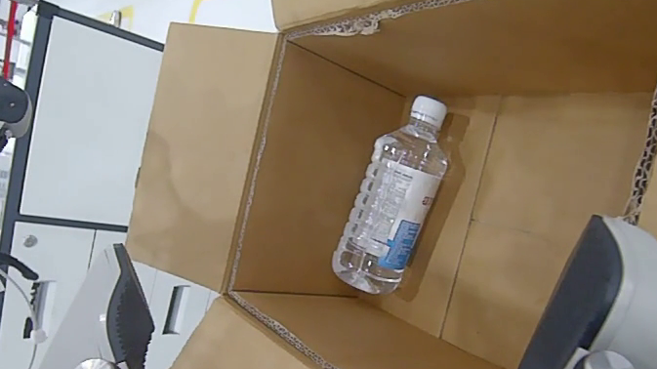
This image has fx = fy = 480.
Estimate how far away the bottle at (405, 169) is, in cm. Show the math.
Actual span ≈ 18.4 cm
Edge pixels: (361, 290), (432, 98)
Span in the image = √((432 - 361)² + (290 - 98)²) = 205 px
Distance = focal length × actual span / span in the image = 480 × 18.4 / 205 = 43.1 cm
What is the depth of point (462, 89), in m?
0.417
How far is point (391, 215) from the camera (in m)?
0.420
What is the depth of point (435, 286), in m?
0.437
